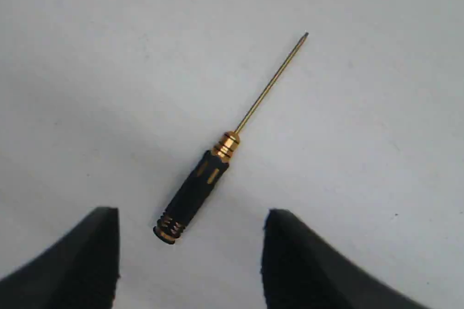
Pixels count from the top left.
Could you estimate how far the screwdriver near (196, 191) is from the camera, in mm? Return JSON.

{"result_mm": 273}

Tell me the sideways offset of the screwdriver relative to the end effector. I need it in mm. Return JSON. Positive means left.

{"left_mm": -6}

